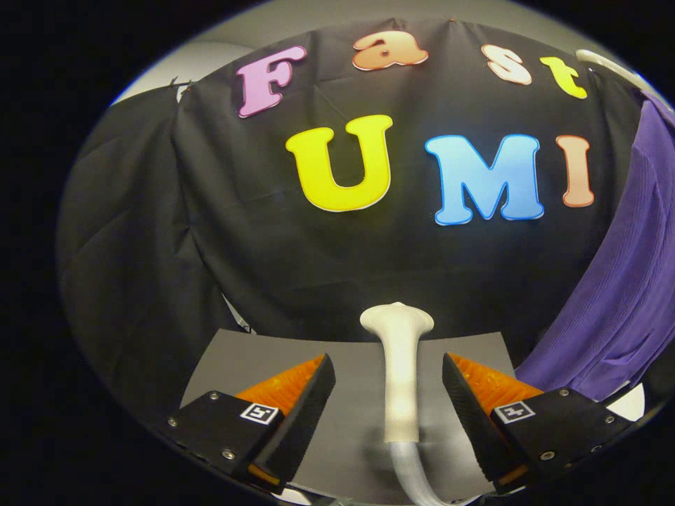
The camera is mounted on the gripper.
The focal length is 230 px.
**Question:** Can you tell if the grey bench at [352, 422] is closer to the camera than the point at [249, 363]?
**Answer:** Yes

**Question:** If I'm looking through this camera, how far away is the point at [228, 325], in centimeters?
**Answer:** The point at [228, 325] sits about 84.5 centimeters away.

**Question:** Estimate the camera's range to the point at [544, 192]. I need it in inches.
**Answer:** Estimated at 18.7 inches.

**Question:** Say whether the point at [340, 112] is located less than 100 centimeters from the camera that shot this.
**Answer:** Yes

